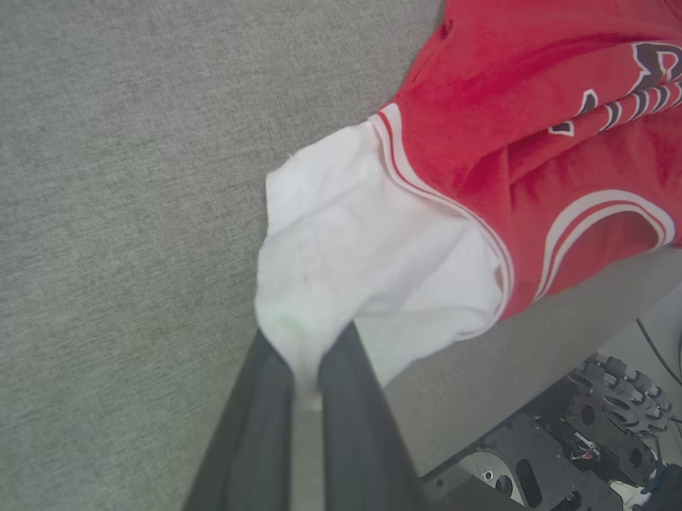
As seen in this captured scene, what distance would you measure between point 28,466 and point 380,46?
0.24 m

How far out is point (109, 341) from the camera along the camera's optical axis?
128 mm

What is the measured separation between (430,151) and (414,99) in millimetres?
30

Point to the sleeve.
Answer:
(354, 248)

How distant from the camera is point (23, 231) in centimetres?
12.1

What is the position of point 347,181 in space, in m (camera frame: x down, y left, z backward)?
(-0.032, -0.003, -0.151)

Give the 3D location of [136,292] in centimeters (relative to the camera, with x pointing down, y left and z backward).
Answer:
(1.4, 8.0, -13.2)

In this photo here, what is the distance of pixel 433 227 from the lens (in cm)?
15.2

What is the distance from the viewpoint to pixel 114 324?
0.421 ft

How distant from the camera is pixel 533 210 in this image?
0.19 meters

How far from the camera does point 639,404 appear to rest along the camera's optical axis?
491mm

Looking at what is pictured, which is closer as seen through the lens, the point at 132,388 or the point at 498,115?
the point at 132,388

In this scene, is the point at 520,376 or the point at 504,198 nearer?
the point at 504,198

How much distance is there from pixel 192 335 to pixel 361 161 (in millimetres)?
103

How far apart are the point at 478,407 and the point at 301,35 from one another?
22.0 centimetres

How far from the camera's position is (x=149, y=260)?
0.440 ft

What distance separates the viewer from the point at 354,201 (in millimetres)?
148

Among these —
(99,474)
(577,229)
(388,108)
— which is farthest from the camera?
(577,229)
